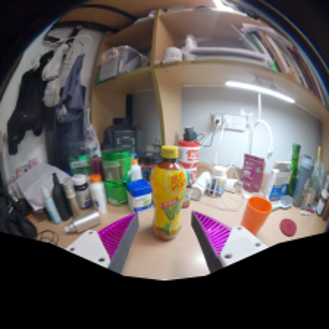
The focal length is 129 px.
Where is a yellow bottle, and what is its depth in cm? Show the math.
Location: (169, 193)
Endpoints: (153, 193), (184, 193)
Span in the image = 184 - 153 = 31 px
True span ≈ 5.6 cm
Distance from the camera = focal length · true span / span in the image = 129 · 5.6 / 31 = 23.3 cm
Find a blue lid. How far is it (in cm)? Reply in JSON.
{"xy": [138, 187], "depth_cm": 34.9}
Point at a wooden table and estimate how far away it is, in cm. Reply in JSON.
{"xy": [162, 253], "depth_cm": 22.5}
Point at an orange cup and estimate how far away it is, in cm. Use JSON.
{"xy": [259, 215], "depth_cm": 20.7}
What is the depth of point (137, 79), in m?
0.462
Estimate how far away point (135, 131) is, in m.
0.567
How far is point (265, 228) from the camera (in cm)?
24.9
